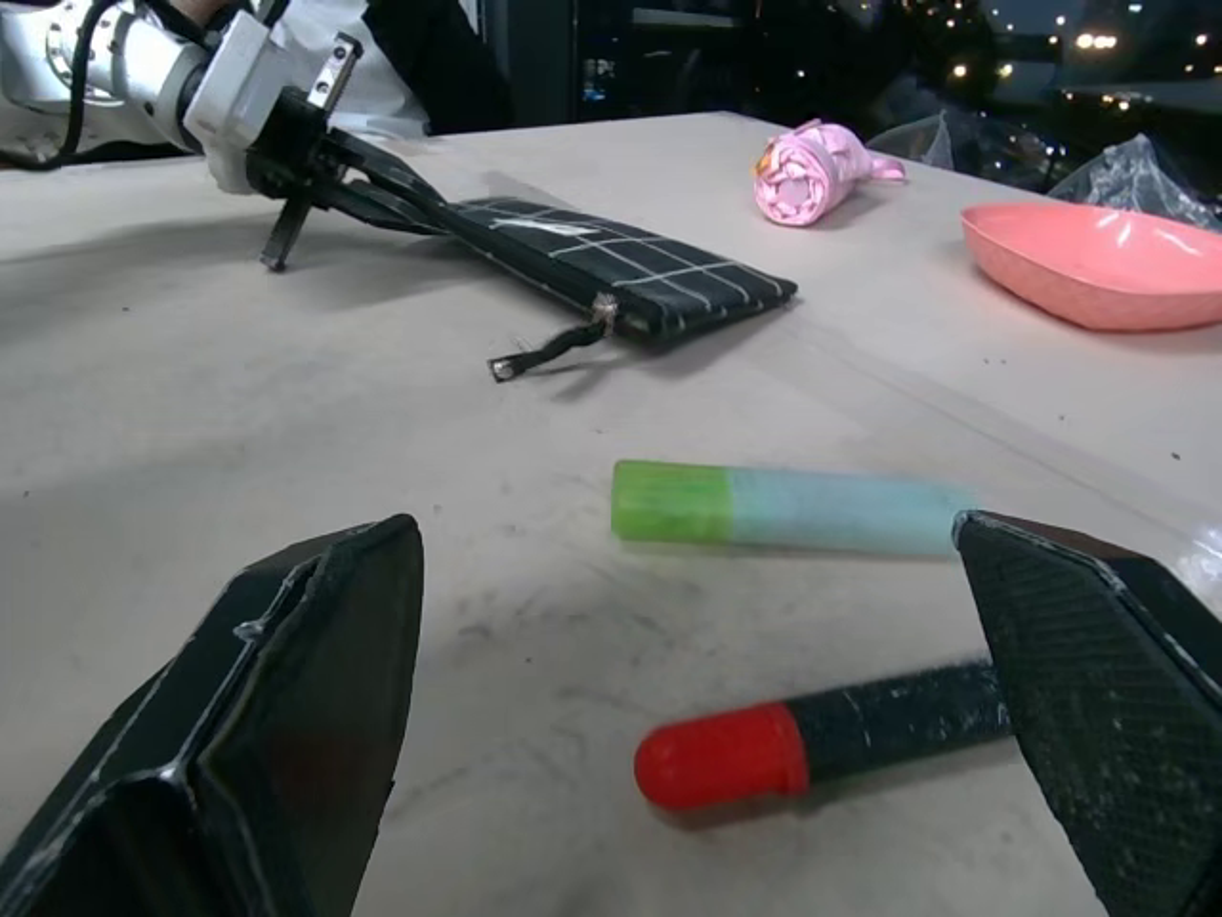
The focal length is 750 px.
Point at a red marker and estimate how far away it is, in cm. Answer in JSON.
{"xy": [787, 746], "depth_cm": 15.5}
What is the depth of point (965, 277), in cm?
43.7
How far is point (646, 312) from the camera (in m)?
0.307
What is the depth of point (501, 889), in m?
0.136
